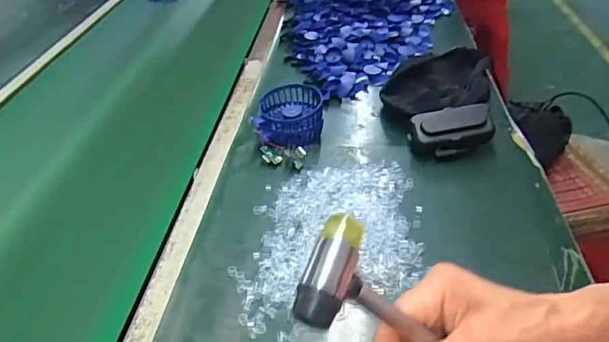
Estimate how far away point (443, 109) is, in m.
0.712
